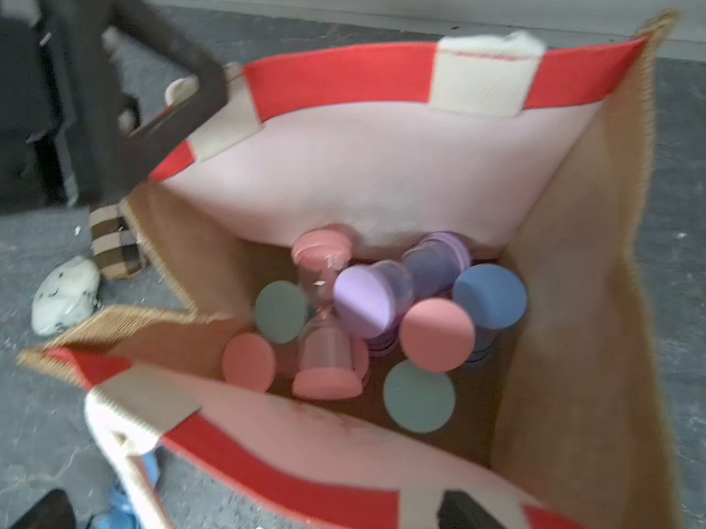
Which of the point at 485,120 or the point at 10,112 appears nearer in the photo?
the point at 10,112

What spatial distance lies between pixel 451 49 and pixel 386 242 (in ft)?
0.514

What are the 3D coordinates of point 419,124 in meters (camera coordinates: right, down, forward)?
(0.031, -0.066, 0.223)

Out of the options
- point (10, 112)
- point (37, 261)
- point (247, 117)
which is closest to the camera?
point (10, 112)

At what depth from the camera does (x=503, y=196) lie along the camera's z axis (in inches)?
10.73

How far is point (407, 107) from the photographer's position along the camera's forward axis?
0.700 ft

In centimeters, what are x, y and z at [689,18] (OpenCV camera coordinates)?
(28.4, -20.0, 43.7)

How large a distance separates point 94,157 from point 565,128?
8.01 inches

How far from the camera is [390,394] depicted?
28.6 centimetres

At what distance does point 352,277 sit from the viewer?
0.888 ft

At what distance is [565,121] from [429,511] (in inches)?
6.61

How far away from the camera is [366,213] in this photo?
29.5cm

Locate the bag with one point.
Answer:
(573, 313)

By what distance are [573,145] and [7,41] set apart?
23.3cm

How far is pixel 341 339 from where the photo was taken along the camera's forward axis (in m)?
0.272

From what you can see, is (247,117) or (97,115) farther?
(247,117)

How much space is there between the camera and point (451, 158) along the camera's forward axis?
0.807ft

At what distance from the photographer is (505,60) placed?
0.187 metres

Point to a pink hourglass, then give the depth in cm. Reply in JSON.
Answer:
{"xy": [322, 319], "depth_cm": 27.9}
